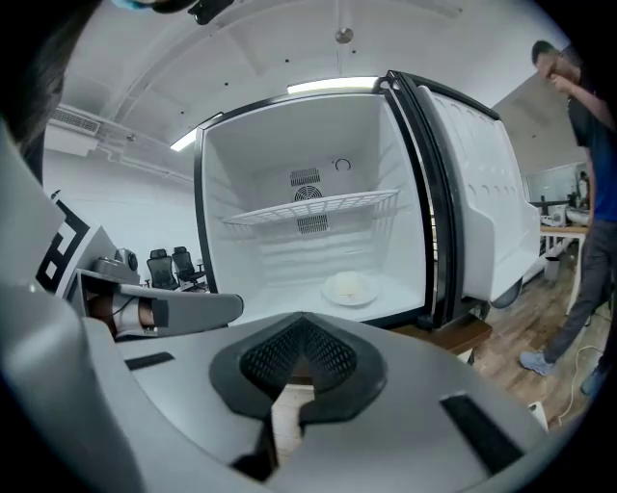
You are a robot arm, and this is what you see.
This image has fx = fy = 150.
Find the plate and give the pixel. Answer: (349, 286)
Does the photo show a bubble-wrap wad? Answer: no
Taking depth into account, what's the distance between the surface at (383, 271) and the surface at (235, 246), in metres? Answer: approx. 0.384 metres
